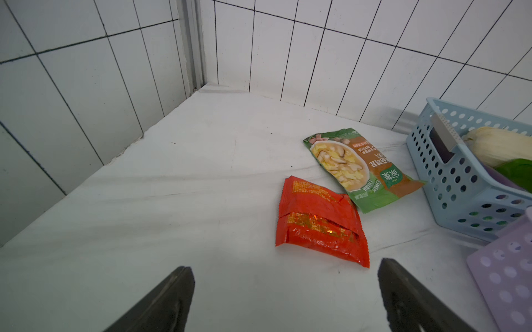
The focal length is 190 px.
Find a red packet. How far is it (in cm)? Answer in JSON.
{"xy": [318, 224], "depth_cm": 18.3}
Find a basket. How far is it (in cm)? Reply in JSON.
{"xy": [475, 205], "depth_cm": 20.0}
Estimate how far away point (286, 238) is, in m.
0.178
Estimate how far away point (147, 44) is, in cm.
30.1
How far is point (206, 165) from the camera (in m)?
0.244
